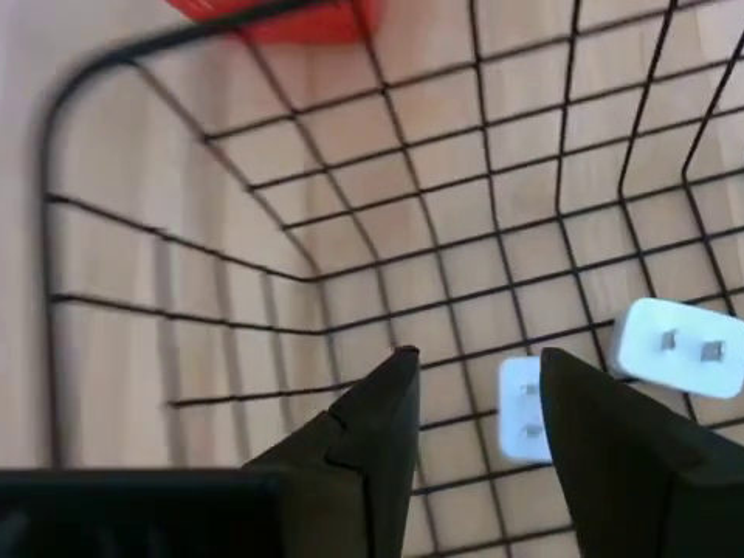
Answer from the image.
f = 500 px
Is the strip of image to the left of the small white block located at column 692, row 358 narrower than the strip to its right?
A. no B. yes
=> A. no
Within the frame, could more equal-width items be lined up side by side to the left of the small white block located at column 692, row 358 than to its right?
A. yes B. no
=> A. yes
